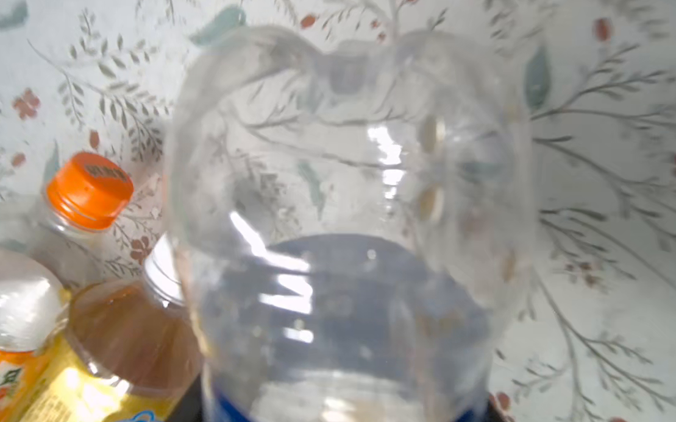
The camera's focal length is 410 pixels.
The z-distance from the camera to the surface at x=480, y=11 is 7.0in.
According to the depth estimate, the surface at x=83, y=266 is 7.4in from the camera.
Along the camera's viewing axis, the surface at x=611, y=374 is 7.1in out.
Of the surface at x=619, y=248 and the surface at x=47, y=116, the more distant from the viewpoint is the surface at x=47, y=116.
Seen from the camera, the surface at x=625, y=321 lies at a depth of 7.0in.
